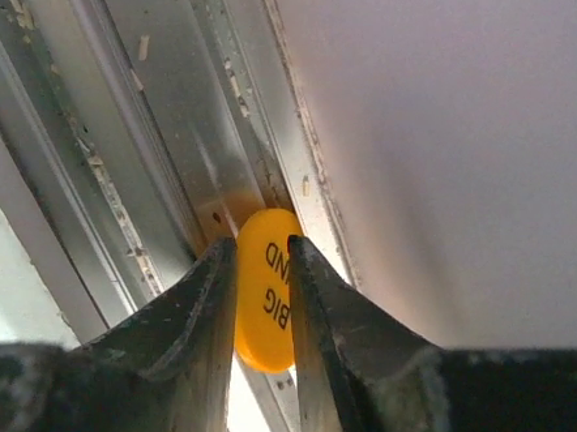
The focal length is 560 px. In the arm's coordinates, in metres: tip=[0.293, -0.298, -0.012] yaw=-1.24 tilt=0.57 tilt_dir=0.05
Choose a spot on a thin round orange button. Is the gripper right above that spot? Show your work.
Thin round orange button: pixel (264, 332)
Going straight down, the gripper lands at: (257, 228)
Offset right in the picture ~ -0.002 m
Offset up in the picture ~ -0.021 m
Picture right, in the arm's axes = (cos(yaw), sin(yaw)) = (cos(-1.24), sin(-1.24)) = (0.325, -0.946)
Picture up, in the arm's axes = (-sin(yaw), cos(yaw)) = (0.946, 0.325)
Move = offset right * picture right + offset up * picture up = -0.002 * (0.325, -0.946) + (-0.021) * (0.946, 0.325) = (-0.021, -0.005) m
New position = tip + move = (0.293, -0.298) + (-0.021, -0.005) = (0.272, -0.303) m
Distance to move = sqrt((-0.021)**2 + (-0.005)**2) = 0.022 m
Lined up (within 0.02 m)? 0.022 >= 0.02, so no
